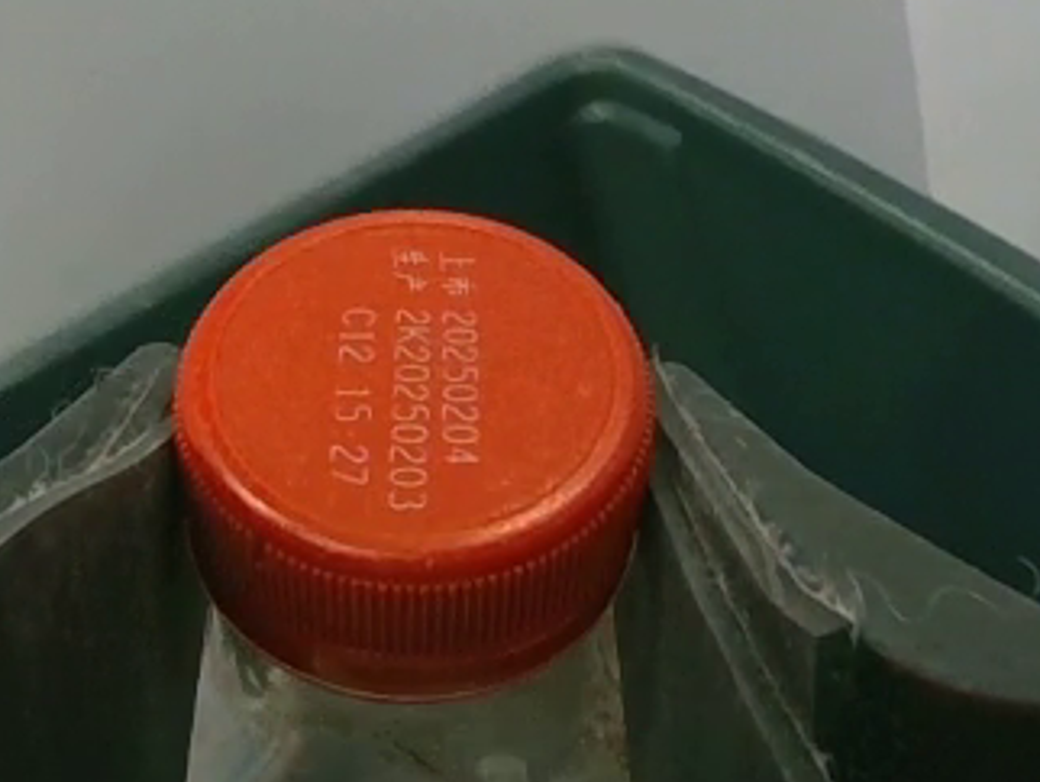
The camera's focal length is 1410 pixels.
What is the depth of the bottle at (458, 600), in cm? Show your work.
Physical span ≈ 3.1 cm
Endpoints: (212, 598), (609, 602)
Span in pixels = √((609 - 212)² + (602 - 598)²) = 397 px
Distance = focal length × physical span / span in pixels = 1410 × 3.1 / 397 = 11.0 cm
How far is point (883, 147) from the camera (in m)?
0.621
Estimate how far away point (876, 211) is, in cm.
31.6
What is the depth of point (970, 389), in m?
0.309
